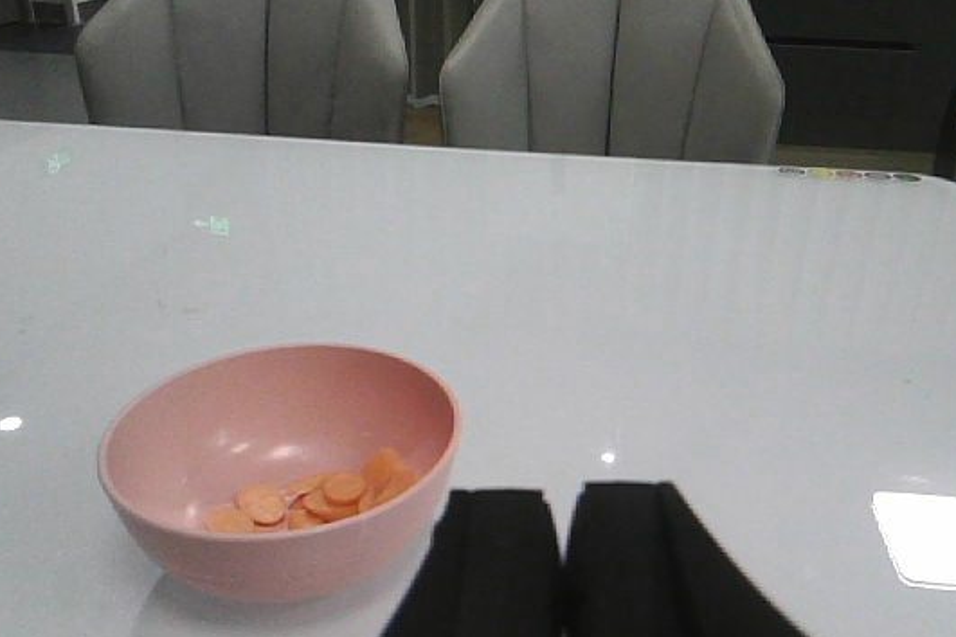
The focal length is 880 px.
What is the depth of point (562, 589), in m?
0.098
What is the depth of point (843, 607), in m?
0.356
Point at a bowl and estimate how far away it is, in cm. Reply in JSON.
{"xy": [278, 412], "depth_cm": 40.9}
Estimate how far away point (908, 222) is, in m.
0.765
